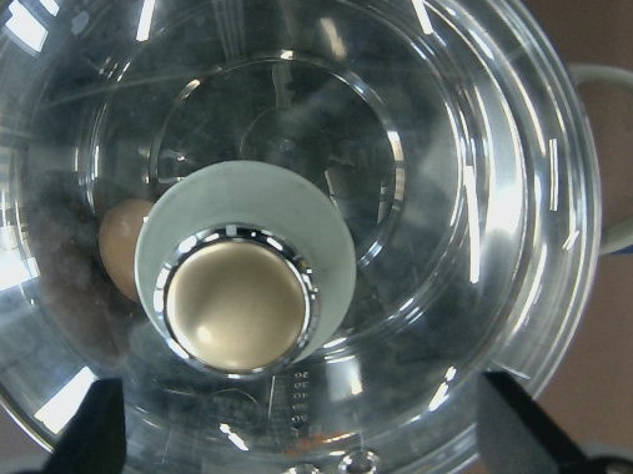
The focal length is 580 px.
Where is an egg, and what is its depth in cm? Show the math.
Position in the image: (122, 221)
Edges: (115, 285), (128, 200)
Span in the image = sqrt((128 - 115)^2 + (285 - 200)^2) = 86 px
Actual span ≈ 4.2 cm
Distance = focal length * actual span / span in the image = 580 * 4.2 / 86 = 28.3 cm
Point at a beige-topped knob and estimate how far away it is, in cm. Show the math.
Position in the image: (237, 311)
Edges: (166, 305), (305, 305)
Span in the image = 305 - 166 = 139 px
Actual span ≈ 3.6 cm
Distance = focal length * actual span / span in the image = 580 * 3.6 / 139 = 15.0 cm
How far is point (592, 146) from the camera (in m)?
0.19
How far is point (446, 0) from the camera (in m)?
0.20
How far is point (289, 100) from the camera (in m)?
0.30
